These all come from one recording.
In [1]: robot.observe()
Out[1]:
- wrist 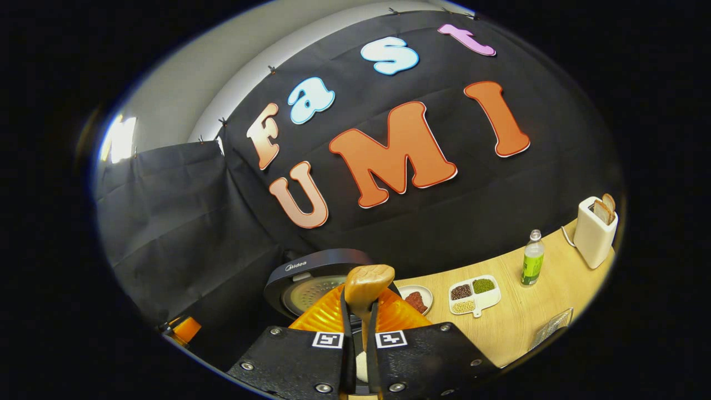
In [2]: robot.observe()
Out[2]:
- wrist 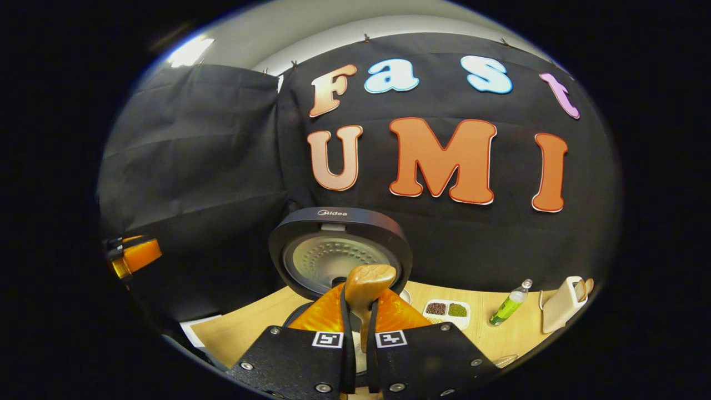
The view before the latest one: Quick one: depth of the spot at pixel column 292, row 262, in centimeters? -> 21.8
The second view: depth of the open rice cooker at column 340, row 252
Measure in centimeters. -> 28.1
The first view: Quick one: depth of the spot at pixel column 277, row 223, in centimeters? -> 97.7
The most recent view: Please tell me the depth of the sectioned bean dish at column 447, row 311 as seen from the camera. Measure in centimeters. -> 40.7
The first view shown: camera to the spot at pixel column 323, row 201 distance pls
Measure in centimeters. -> 75.9
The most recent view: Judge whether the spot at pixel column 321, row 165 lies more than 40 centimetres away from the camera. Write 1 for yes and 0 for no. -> 1
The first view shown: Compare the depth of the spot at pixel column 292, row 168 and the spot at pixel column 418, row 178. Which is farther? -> spot at pixel column 292, row 168
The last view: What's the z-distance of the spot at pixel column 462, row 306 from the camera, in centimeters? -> 40.9
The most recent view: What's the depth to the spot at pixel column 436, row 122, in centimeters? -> 50.7
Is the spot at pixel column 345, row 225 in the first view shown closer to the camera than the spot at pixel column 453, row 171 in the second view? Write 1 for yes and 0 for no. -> 0
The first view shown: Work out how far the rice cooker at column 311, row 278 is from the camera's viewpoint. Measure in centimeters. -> 20.7
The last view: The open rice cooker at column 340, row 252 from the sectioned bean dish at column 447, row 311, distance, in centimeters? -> 44.5
